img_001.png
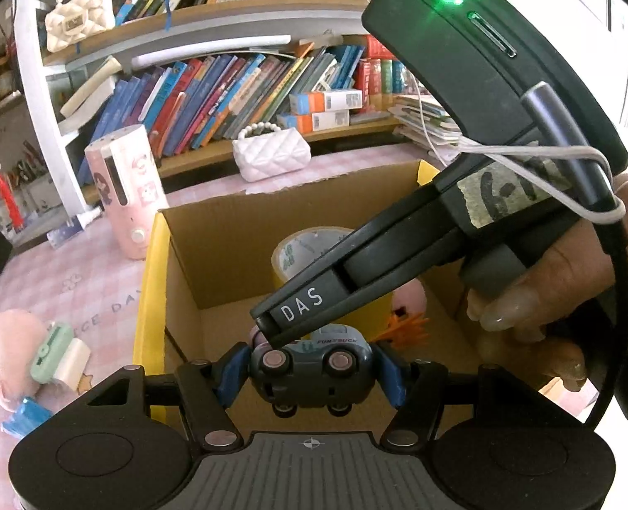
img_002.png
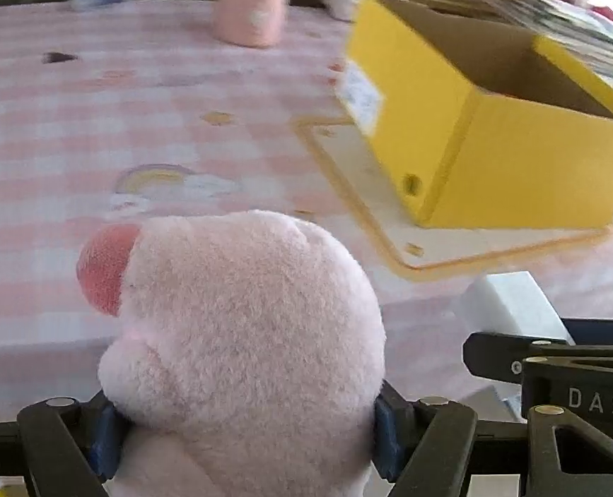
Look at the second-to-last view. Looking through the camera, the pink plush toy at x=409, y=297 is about 23cm away.
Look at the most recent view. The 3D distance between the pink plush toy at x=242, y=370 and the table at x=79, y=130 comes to 37cm.
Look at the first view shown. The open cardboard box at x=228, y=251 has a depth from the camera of 26cm.
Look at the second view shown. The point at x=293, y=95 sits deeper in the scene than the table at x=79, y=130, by 12cm.
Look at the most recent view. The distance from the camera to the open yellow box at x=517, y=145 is 36cm.
